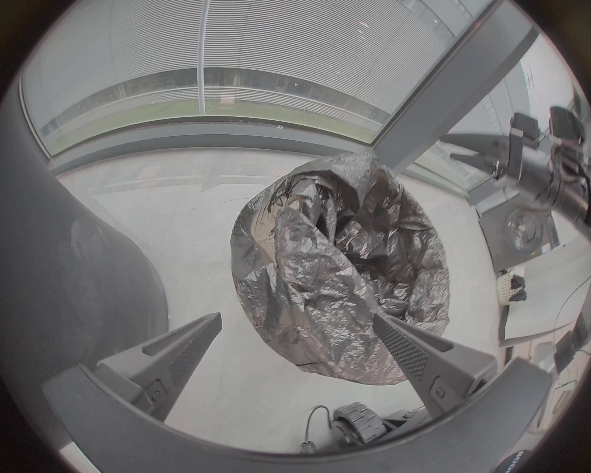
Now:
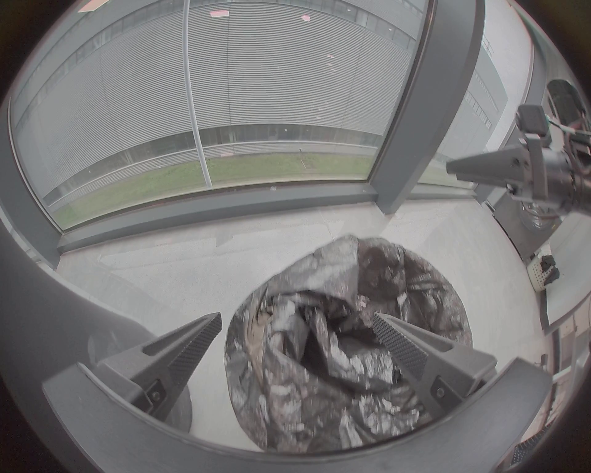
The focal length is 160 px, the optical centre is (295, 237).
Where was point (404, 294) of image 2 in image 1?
[394, 230]
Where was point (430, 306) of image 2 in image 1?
[414, 246]
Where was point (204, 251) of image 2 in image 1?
[201, 174]
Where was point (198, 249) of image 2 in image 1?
[195, 171]
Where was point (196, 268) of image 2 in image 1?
[191, 188]
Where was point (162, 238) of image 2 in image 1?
[158, 158]
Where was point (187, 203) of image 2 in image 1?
[190, 126]
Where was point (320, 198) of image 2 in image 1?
[324, 147]
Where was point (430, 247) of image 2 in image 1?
hidden
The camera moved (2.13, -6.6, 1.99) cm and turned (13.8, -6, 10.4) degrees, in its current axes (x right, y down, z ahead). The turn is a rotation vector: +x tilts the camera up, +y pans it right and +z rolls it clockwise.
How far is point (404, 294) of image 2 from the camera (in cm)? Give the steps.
Same point in image 1: (394, 230)
Lens distortion: too large to triangulate
Depth ≈ 17.3 cm
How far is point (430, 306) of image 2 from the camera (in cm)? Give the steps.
Same point in image 1: (414, 246)
Lens distortion: too large to triangulate
Depth ≈ 15.0 cm
